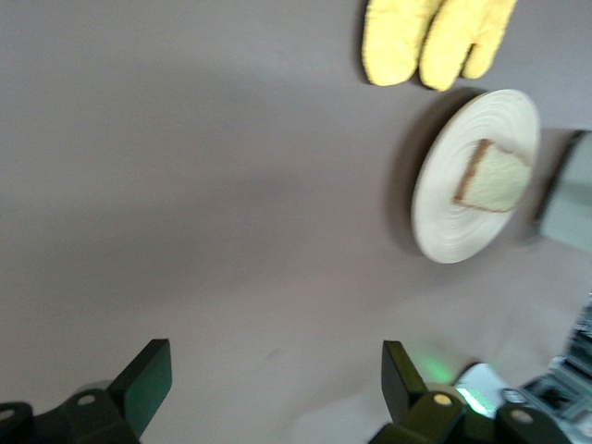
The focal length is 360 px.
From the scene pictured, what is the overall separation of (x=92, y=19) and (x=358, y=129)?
312 mm

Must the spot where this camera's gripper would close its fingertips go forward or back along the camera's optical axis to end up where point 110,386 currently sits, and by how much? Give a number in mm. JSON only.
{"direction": "back", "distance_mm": 49}

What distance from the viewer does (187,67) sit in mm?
340

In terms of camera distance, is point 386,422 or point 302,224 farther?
point 386,422

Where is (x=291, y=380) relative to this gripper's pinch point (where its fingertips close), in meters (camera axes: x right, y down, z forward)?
(-0.002, 0.201, 0.444)

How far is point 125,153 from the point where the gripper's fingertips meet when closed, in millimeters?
269

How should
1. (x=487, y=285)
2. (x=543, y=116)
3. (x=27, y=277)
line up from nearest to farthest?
(x=27, y=277) < (x=543, y=116) < (x=487, y=285)

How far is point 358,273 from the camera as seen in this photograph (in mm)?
589

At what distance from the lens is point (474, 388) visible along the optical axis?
970 millimetres

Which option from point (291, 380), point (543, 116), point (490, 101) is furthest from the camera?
point (543, 116)

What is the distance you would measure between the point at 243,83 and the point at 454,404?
0.352 m

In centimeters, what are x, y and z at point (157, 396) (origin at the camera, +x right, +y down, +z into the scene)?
(-5.5, 6.6, 13.8)

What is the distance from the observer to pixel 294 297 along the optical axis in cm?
53.4

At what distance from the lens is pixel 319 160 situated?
0.462m

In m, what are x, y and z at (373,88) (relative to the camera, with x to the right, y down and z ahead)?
(0.096, -0.178, 0.461)

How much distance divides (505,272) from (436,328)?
244 millimetres

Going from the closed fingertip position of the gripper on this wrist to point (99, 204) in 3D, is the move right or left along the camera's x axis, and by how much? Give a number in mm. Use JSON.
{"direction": "left", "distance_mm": 183}

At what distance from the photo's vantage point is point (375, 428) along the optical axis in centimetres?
84.5

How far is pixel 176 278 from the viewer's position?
421 millimetres

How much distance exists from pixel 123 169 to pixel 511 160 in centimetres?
61.1

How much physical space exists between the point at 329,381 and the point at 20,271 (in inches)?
20.66

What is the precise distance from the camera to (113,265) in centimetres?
37.6

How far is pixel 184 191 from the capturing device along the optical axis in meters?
0.385

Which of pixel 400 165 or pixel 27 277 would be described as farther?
pixel 400 165

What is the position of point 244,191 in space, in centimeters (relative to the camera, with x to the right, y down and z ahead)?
(-6.4, -4.1, 42.3)

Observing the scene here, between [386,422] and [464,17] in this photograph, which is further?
[386,422]

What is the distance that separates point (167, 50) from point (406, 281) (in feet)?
1.775
